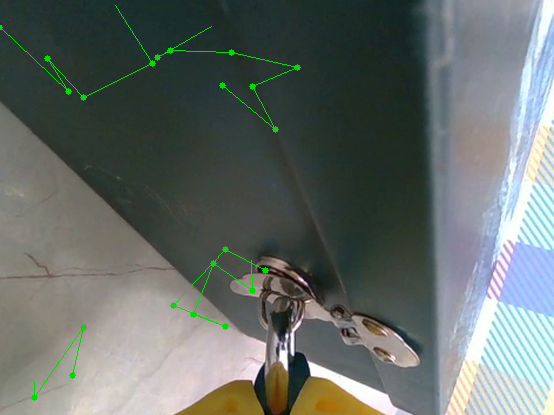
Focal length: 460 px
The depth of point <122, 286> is 11.2cm.
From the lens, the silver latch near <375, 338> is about 8.3cm away.
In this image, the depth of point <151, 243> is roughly 11.5cm.
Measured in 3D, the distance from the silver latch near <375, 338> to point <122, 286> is 6.3cm.
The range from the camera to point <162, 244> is 11.2cm.
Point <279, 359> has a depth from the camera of 8.4cm.
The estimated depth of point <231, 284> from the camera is 10.8cm.
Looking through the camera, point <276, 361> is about 8.4cm away.
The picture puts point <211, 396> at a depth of 8.0cm.
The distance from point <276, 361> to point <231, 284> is 2.8cm.
